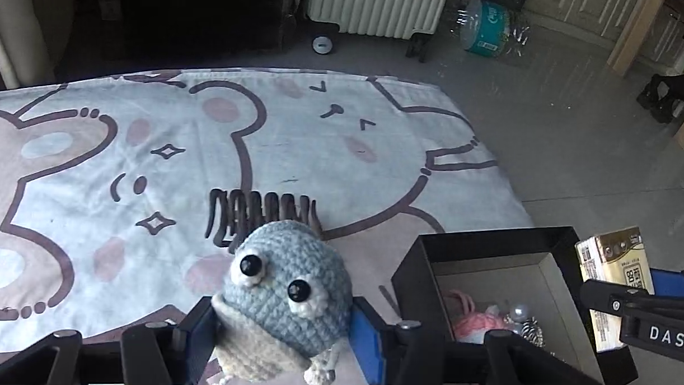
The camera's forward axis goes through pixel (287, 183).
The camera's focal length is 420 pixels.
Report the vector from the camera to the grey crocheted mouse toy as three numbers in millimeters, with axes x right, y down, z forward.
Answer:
(0, 30, 129)
